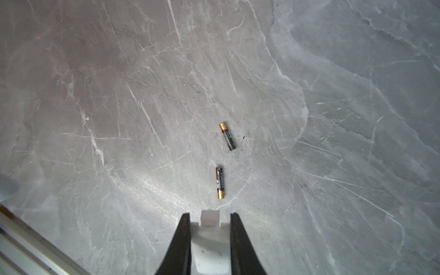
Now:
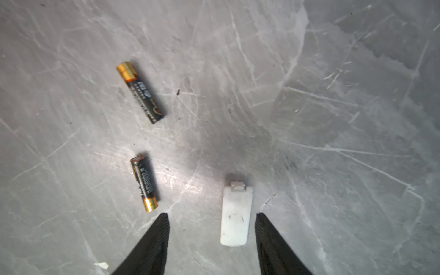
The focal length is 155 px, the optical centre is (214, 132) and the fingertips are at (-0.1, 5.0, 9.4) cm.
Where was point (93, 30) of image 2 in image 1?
[211, 108]
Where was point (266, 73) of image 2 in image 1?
[288, 133]
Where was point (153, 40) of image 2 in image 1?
[235, 114]
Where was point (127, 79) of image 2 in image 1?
[222, 129]
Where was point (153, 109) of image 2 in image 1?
[232, 143]
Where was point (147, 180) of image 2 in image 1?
[222, 180]
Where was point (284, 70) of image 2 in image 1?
[298, 132]
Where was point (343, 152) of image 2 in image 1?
[336, 182]
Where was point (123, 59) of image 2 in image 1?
[221, 120]
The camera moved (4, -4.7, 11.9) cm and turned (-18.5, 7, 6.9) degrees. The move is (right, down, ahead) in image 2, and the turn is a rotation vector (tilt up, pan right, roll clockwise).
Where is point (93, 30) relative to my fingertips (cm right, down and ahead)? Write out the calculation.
Match in image 1: (211, 108)
Lens distortion: small
Corrected for the turn = (211, 108) rotated by (18.5, -7, -6.9) degrees = (184, 53)
Shift in x = 184 − 93 = 91 px
Pixels from centre = 184 − 214 = -30 px
Depth = (focal length × move right − pixels from centre × move ahead) / shift = (155 × 4 − (-30) × 11.9) / 91 = (620 − (-357)) / 91 = 977 / 91 = 10.7 cm
Right of the camera ≈ -8.4 cm
Down from the camera ≈ -6.7 cm
From the fingertips = (right, down, depth) − fingertips = (-8.4, -6.7, 10.7) − (-0.1, 5.0, 9.4) = (-8.3, -11.7, 1.3) cm
Between the fingers? no
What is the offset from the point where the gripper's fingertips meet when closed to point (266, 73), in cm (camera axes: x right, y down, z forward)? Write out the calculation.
Match in image 1: (288, 133)
Lens distortion: small
Corrected for the turn = (288, 133) rotated by (18.5, -7, -6.9) degrees = (266, 74)
Shift in y = 74 − 73 = 1 px, too small to triangulate
Depth by eye ≈ 11.8 cm
Right of the camera ≈ 4.0 cm
Down from the camera ≈ -4.3 cm
From the fingertips = (right, down, depth) − fingertips = (4.0, -4.3, 11.8) − (-0.1, 5.0, 9.4) = (4.1, -9.3, 2.4) cm
Between the fingers? no
